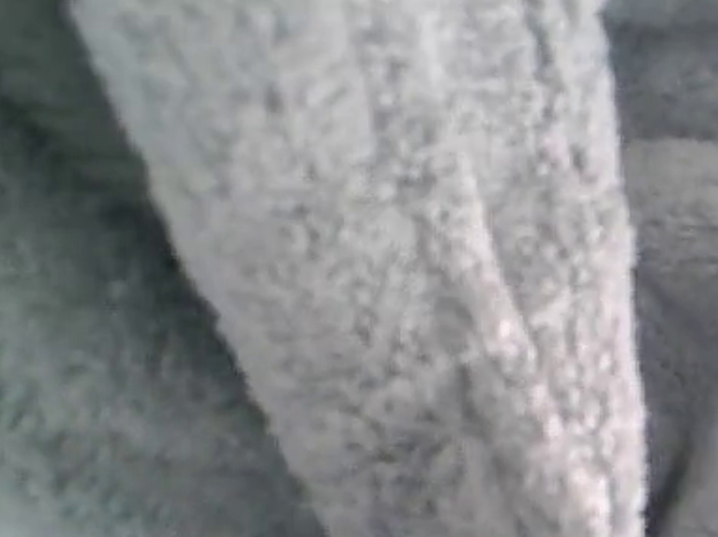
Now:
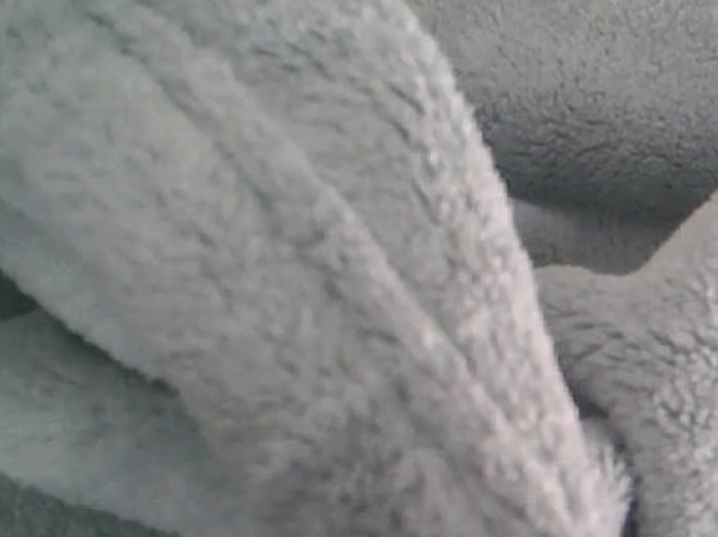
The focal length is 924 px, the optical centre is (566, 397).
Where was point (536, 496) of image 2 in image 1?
moved
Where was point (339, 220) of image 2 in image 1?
moved
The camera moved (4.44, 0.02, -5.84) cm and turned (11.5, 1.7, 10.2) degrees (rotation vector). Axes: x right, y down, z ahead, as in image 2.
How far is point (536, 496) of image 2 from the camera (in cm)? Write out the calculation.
Same point in image 1: it moved, so can't triangulate
Depth by eye ≈ 8.6 cm
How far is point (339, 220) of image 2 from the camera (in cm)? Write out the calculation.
Same point in image 1: it moved, so can't triangulate
Depth by eye ≈ 8.3 cm
